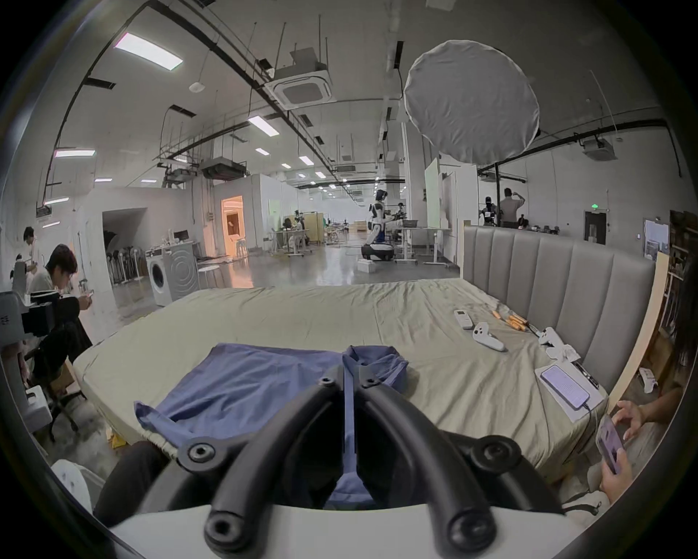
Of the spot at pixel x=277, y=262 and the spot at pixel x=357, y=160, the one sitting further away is the spot at pixel x=357, y=160.
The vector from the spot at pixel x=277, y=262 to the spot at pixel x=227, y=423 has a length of 17.1 ft.
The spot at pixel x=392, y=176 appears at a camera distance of 22.9 ft.
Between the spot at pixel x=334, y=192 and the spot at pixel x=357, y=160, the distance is 5.6 ft.
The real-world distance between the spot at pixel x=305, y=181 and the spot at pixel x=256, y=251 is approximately 10.9 ft.
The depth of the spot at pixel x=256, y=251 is 22.8 ft.
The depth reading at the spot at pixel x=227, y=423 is 1.0 ft.
